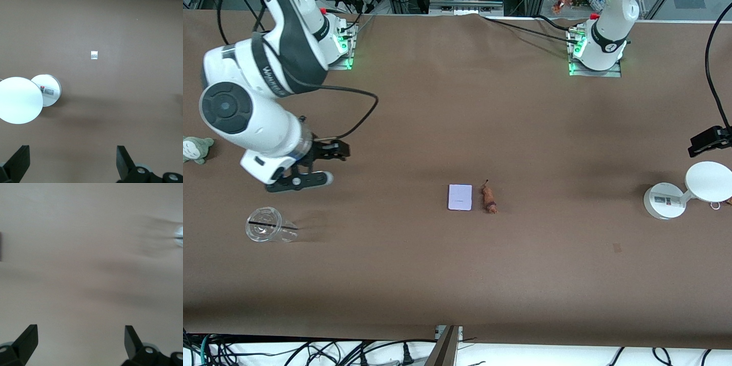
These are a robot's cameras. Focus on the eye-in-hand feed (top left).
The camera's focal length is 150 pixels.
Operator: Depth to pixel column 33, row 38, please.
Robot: approximately 53 centimetres
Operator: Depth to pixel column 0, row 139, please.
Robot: approximately 57 centimetres
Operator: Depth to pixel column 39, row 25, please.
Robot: approximately 52 centimetres
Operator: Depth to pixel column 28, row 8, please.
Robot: approximately 51 centimetres
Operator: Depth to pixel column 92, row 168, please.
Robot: approximately 61 centimetres
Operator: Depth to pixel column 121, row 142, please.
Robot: approximately 60 centimetres
